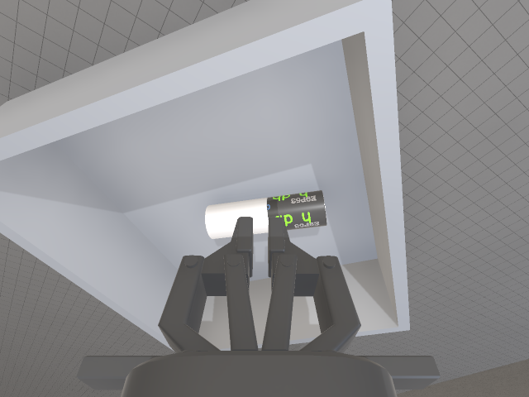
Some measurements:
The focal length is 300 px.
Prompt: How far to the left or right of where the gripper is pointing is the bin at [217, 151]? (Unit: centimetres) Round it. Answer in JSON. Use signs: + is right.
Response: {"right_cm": -2}

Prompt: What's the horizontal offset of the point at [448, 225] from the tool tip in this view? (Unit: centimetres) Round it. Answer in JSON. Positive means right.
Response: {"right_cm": 13}

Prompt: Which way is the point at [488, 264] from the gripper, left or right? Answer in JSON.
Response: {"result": "right"}

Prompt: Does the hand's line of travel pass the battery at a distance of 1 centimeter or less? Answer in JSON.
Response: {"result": false}

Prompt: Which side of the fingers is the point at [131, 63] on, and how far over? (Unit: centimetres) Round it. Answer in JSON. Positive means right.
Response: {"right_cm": -5}

